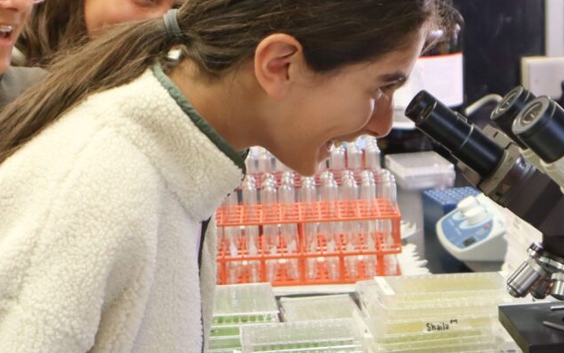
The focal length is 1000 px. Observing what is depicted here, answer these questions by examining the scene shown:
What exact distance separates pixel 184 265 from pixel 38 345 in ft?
0.60

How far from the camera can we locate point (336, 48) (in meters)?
1.03

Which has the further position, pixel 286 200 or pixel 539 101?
pixel 286 200

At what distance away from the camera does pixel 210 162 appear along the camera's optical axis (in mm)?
1002

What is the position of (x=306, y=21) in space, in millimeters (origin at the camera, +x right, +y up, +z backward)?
(25, 158, -1017)

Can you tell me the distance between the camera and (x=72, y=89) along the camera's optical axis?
3.38ft

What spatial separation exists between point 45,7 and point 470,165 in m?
1.09

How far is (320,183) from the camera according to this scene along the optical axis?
7.64ft

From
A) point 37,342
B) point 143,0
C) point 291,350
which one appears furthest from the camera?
point 143,0

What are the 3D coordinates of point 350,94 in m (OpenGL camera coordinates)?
(0.07, 0.09, -1.06)

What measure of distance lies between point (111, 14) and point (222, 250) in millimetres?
551

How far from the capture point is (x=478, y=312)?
159 cm

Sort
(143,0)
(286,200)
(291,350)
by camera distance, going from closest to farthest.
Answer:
(291,350)
(143,0)
(286,200)

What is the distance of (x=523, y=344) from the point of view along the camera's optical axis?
1216 mm

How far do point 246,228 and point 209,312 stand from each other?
92cm

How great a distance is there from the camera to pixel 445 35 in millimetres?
1352

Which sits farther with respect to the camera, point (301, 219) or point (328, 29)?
point (301, 219)

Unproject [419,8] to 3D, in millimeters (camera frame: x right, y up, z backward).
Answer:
(148, 181, -1078)

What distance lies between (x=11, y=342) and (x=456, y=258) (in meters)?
1.47

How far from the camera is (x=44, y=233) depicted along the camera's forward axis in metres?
0.89

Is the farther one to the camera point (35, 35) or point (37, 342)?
point (35, 35)

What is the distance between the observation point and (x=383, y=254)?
84.0 inches

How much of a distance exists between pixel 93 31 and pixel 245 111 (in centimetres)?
65
